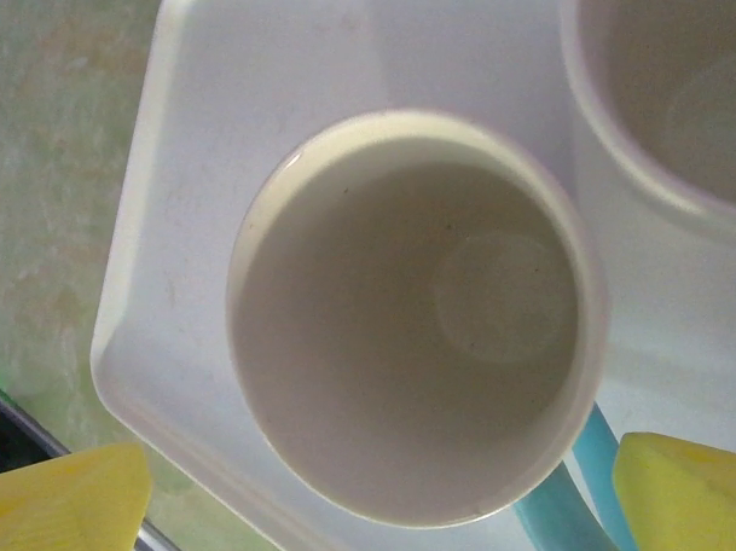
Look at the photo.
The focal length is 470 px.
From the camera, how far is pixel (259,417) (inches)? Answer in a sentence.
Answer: Pixel (259,417) is at a depth of 4.1 inches.
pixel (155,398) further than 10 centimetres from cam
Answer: yep
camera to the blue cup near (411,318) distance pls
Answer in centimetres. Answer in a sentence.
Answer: The camera is separated from the blue cup near (411,318) by 16.7 centimetres.
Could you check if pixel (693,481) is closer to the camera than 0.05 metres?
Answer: nope
